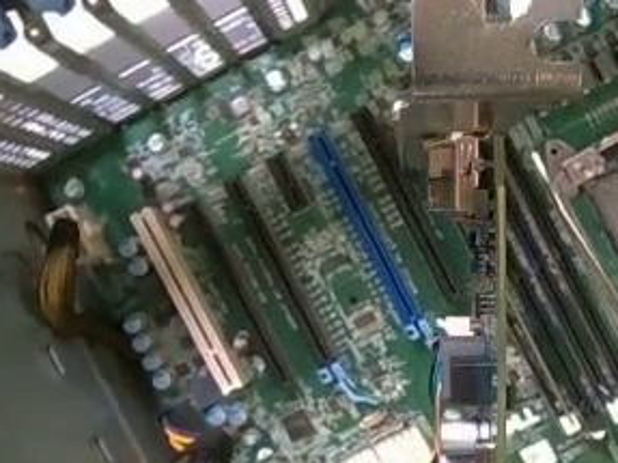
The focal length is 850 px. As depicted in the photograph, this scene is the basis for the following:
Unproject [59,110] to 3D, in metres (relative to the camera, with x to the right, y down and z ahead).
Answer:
(-0.092, -0.044, 0.330)

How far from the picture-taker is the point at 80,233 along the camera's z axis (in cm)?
33.4

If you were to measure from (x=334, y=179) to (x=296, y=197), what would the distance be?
18mm

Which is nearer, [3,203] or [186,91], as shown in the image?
[3,203]

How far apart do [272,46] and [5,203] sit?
0.420 ft

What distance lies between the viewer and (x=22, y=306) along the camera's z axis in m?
0.33

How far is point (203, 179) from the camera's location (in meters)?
0.38

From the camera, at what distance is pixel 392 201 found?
0.36 meters

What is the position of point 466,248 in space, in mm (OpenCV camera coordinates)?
(68, 8, 361)

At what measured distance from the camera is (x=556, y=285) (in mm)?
353

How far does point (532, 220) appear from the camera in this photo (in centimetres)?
35.7

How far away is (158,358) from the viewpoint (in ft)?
1.21

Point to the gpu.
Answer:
[494,330]

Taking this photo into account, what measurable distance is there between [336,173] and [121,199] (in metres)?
0.10

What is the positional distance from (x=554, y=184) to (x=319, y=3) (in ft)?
0.40

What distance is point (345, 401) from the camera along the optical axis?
14.40 inches

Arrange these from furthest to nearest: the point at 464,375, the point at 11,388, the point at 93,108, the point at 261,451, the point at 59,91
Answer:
the point at 261,451, the point at 93,108, the point at 59,91, the point at 11,388, the point at 464,375

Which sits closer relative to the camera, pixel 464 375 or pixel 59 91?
pixel 464 375
